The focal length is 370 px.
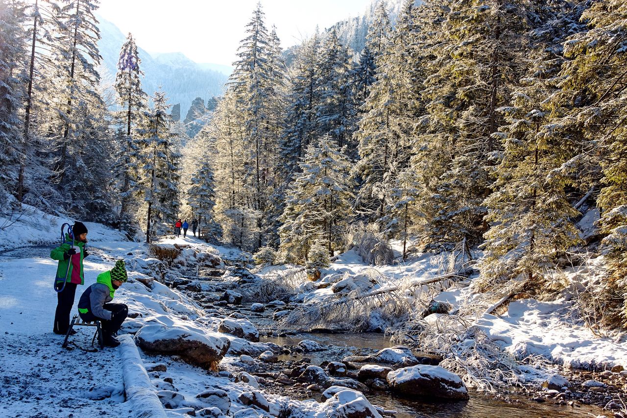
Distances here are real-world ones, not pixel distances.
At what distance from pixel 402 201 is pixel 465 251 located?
404 centimetres

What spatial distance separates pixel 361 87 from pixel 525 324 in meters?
31.9

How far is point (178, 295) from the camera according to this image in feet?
42.3

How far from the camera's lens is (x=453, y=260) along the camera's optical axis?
14.1 meters

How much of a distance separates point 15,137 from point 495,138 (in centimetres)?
2311

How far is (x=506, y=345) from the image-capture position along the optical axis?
10086mm

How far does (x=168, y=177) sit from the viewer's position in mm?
29031

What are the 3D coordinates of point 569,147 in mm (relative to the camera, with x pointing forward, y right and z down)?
(11633, 7977, -1905)

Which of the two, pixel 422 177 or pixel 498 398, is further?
pixel 422 177

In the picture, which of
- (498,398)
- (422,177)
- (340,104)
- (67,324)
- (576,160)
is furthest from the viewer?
(340,104)

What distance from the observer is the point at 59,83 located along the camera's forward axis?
2641 centimetres

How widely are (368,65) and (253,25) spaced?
473 inches

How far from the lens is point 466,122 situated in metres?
16.8

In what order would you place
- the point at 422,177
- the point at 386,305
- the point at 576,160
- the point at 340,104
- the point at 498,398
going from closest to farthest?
the point at 498,398 → the point at 576,160 → the point at 386,305 → the point at 422,177 → the point at 340,104

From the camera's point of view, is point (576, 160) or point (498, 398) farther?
point (576, 160)

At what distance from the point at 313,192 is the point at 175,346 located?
15345 mm

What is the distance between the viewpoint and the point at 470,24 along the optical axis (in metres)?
16.4

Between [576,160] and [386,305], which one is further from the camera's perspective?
[386,305]

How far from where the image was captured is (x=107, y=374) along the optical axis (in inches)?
199

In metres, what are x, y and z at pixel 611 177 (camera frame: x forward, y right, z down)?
(9.18, 7.32, -0.77)

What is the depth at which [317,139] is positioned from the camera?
3372 cm

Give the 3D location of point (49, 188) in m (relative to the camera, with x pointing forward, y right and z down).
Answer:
(22.67, -15.99, -1.22)

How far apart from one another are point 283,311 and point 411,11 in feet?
101
